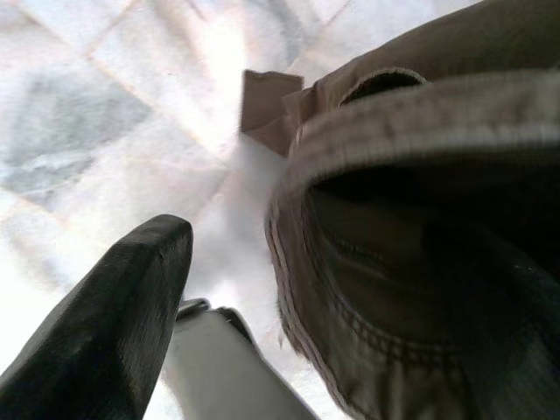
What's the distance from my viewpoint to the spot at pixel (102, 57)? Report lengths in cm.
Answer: 59 cm or so.
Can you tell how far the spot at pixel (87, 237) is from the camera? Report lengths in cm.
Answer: Somewhere near 59 cm.
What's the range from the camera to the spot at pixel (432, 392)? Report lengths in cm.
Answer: Close to 9 cm.
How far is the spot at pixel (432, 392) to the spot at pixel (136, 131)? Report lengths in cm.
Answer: Close to 63 cm.
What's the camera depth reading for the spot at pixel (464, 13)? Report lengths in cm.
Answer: It's roughly 14 cm from the lens.
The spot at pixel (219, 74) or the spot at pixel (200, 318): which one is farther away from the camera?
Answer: That would be the spot at pixel (219, 74).
